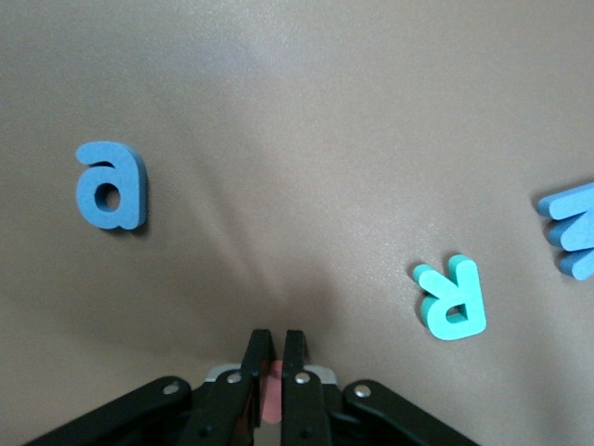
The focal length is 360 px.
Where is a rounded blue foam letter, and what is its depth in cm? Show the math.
Pixel: (114, 163)
Endpoints: (111, 142), (111, 228)
Size in the image = 228 - 142 = 86 px
True size ≈ 3.2 cm
Distance = focal length * true size / size in the image = 360 * 3.2 / 86 = 13.4 cm
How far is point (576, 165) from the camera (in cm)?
15.3
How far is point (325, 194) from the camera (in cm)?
14.8
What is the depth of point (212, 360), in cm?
15.6
